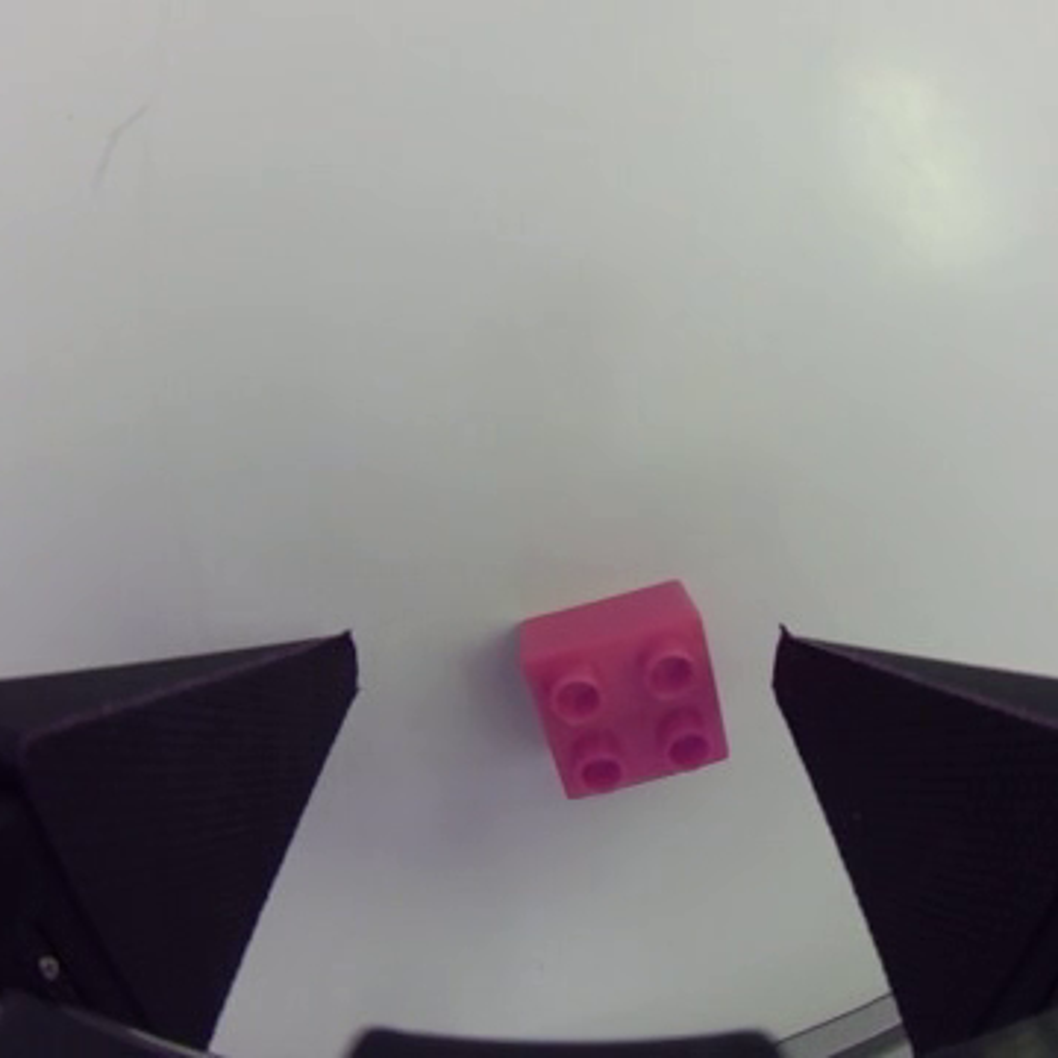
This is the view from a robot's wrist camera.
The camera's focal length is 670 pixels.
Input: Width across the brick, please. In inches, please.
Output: 1.2
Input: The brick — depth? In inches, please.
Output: 4.3
